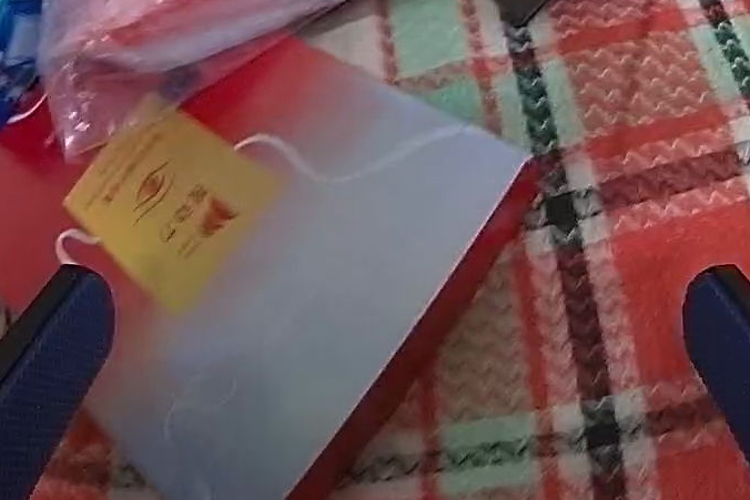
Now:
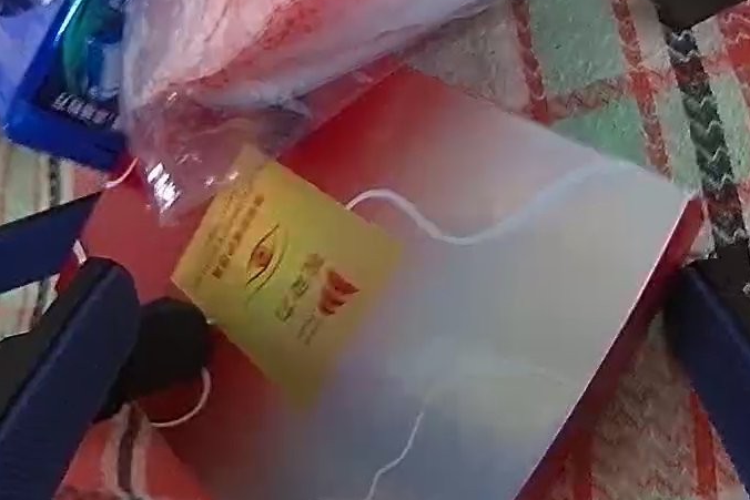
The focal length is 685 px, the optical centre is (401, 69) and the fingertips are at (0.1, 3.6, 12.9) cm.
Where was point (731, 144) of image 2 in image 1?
[557, 116]
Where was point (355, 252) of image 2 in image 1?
[237, 185]
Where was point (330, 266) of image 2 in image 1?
[213, 196]
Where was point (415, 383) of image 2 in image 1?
[280, 295]
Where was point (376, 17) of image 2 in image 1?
out of view
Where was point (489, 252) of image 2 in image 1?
[353, 191]
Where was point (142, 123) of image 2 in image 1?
[57, 66]
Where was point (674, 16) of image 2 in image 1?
[513, 14]
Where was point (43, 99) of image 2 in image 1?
out of view
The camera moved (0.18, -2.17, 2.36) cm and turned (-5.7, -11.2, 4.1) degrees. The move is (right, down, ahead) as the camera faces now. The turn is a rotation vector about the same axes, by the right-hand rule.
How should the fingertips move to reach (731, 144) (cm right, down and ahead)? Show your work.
Same point in image 1: (557, 116)
Lens distortion: noticeable, but triangulation still works here
Corrected for the turn = (557, 116) rotated by (5.7, 11.2, -4.1) degrees = (707, 31)
Shift in y = 31 - 144 = -113 px
Pixels from centre = 31 - 69 = -38 px
Depth = (focal length * move down - pixels from centre * move ahead) / shift = (685 * (-2.17) - (-38) * 2.36) / (-113) = (-1486.45 - (-89.68)) / (-113) = -1396.77 / (-113) = 12.4 cm
Right of the camera ≈ 6.5 cm
Down from the camera ≈ 1.5 cm
From the fingertips = (right, down, depth) - fingertips = (6.5, 1.5, 12.4) - (0.1, 3.6, 12.9) = (6.4, -2.1, -0.5) cm
Would the fingertips close on that exact spot? no
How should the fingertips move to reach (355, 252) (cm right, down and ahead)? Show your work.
Same point in image 1: (237, 185)
Lens distortion: small
Corrected for the turn = (237, 185) rotated by (5.7, 11.2, -4.1) degrees = (381, 120)
Shift in y = 120 - 252 = -132 px
Pixels from centre = 120 - 69 = 51 px
Depth = (focal length * move down - pixels from centre * move ahead) / shift = (685 * (-2.17) - 51 * 2.36) / (-132) = (-1486.45 - 120.36) / (-132) = -1606.81 / (-132) = 12.2 cm
Right of the camera = (x - centre x) * depth / focal length = (355 - 401) * 12.2 / 685 = -0.8 cm
Down from the camera = (y - centre y) * depth / focal length = (252 - 69) * 12.2 / 685 = 3.3 cm
From the fingertips = (right, down, depth) - fingertips = (-0.8, 3.3, 12.2) - (0.1, 3.6, 12.9) = (-0.9, -0.3, -0.7) cm
Would the fingertips close on that exact spot? yes
